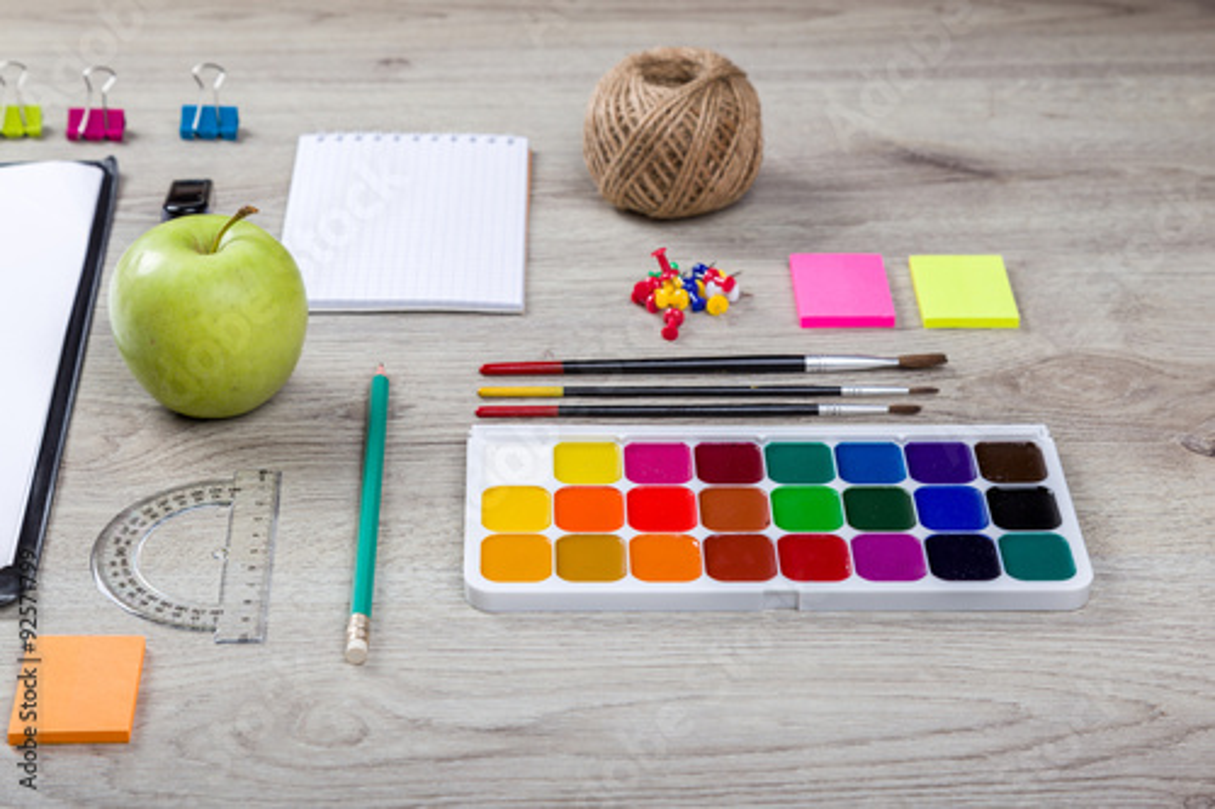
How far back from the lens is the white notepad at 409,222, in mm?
About 906 mm

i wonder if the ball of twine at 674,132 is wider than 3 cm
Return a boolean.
True

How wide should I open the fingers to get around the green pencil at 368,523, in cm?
About 0.6 cm

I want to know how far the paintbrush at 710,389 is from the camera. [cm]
About 82.4 cm

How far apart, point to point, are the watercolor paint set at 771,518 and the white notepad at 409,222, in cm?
About 24.0 cm

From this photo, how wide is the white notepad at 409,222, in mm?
About 106 mm

